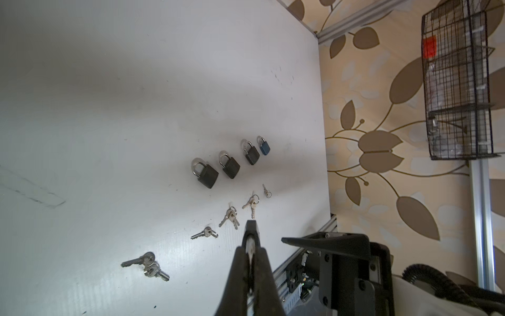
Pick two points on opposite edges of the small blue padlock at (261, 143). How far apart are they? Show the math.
Physical span ~ 4.7 cm
Edges: (258, 136), (267, 153)
Span in the image = sqrt((267 - 258)**2 + (153 - 136)**2) = 19 px
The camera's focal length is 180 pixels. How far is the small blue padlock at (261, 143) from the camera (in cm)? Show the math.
Distance from the camera = focal length * physical span / span in the image = 180 * 4.7 / 19 = 44.5 cm
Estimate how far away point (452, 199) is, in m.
0.547
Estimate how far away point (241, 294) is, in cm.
6.4
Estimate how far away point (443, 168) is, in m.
0.556
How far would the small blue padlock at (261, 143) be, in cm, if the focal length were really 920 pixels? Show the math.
Distance from the camera = focal length * physical span / span in the image = 920 * 4.7 / 19 = 227.6 cm
